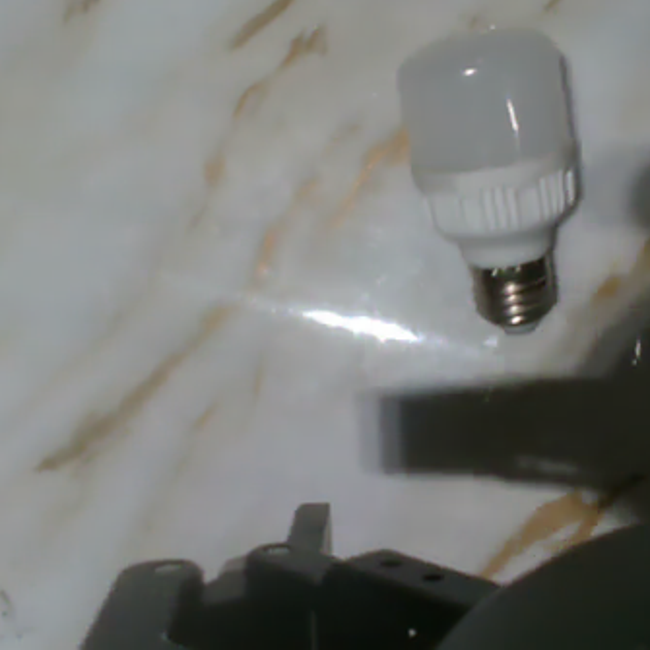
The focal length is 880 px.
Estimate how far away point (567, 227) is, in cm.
29.3
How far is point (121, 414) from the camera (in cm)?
31.9
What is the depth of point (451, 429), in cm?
30.3
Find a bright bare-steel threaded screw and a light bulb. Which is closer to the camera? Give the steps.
Bright bare-steel threaded screw: at (515, 290), depth ≈ 27.1 cm
Light bulb: at (480, 84), depth ≈ 24.4 cm
Depths: 24.4 < 27.1
Closer: light bulb
